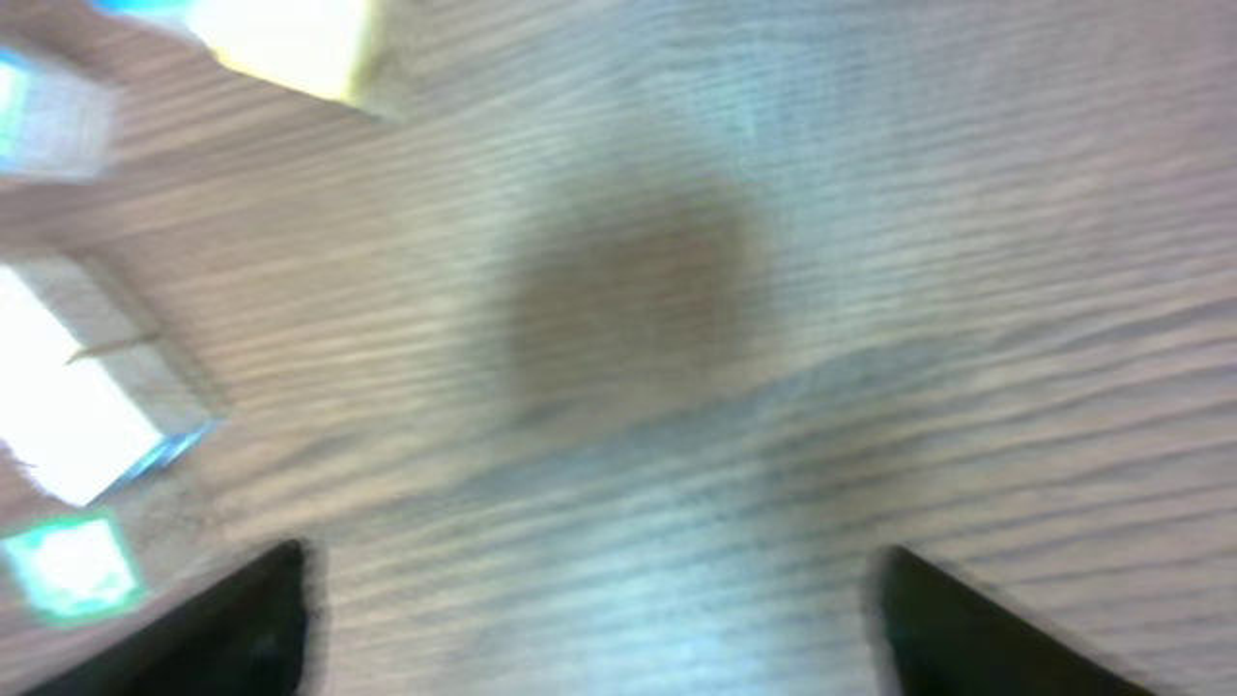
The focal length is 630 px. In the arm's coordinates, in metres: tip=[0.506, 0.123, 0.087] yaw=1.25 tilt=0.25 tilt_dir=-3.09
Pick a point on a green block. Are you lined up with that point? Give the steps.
Green block: at (70, 559)
Spot straight below the gripper: (642, 404)
Offset right in the image ≈ -0.164 m
Offset up in the image ≈ -0.044 m
Image right, in the arm's axes = (cos(yaw), sin(yaw)) = (cos(1.25), sin(1.25)) = (0.315, 0.949)
Image up, in the arm's axes = (-sin(yaw), cos(yaw)) = (-0.949, 0.315)
Move = offset right · image right + offset up · image up = -0.164 · (0.315, 0.949) + (-0.044) · (-0.949, 0.315) = (-0.010, -0.169) m
Target = tip + move = (0.506, 0.123) + (-0.010, -0.169) = (0.496, -0.046) m
Length of the move = √((-0.010)² + (-0.169)²) = 0.169 m
Lined up (within 0.02 m)? 0.169 ≥ 0.02, so no
